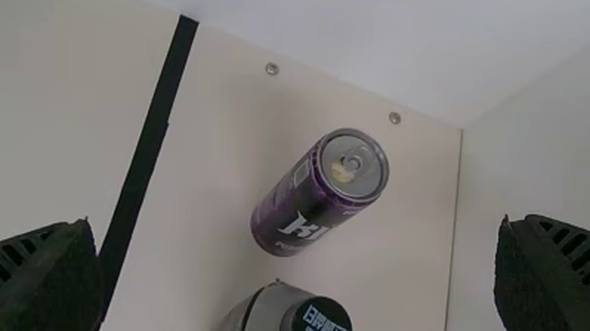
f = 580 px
Query: Jaw opening for the can? Use cm. Return JSON.
Result: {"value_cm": 5.3}
Query: What's the z-distance of the can from the camera? Use cm. Return JSON.
Result: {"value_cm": 40.2}
